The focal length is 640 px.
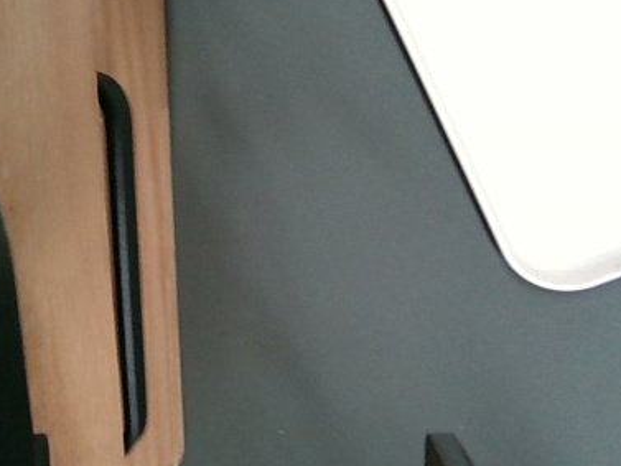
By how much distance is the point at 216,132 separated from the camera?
1.214ft

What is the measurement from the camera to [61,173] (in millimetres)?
170

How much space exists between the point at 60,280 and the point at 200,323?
0.793ft

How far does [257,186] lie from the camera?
0.374m

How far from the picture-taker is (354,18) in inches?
13.31

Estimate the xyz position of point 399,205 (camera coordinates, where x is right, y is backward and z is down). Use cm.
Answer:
(4.9, -36.2, -1.6)

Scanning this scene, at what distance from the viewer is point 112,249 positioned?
0.822 feet

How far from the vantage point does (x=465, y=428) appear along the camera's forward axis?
393 millimetres

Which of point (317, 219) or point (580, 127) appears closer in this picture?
point (580, 127)

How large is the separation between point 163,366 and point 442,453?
0.289m

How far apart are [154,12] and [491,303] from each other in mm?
249

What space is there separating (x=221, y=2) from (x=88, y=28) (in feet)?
0.612

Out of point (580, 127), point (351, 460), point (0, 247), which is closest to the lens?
point (0, 247)

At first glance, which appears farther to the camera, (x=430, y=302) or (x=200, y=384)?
(x=200, y=384)

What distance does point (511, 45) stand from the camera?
1.069 ft

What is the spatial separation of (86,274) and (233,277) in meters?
0.212

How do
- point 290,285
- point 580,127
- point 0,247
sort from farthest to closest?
1. point 290,285
2. point 580,127
3. point 0,247

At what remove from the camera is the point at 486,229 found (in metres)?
0.356

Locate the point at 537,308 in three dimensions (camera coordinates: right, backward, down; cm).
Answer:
(12.7, -36.4, 4.3)

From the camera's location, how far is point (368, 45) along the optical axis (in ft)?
1.117

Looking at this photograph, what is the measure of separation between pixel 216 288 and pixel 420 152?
151mm

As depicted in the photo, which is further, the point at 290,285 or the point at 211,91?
the point at 290,285

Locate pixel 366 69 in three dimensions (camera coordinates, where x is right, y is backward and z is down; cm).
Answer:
(3.0, -34.4, -8.8)
